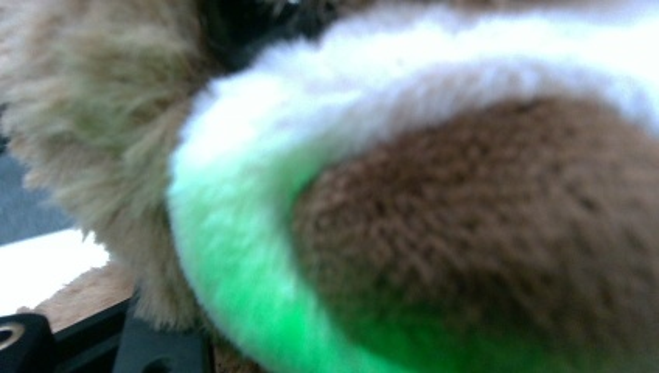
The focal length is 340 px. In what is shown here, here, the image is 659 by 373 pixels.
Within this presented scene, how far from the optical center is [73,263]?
13.73 inches

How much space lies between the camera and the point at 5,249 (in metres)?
0.353

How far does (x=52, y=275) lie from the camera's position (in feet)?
1.109

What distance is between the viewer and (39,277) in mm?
335

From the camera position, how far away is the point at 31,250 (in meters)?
0.354
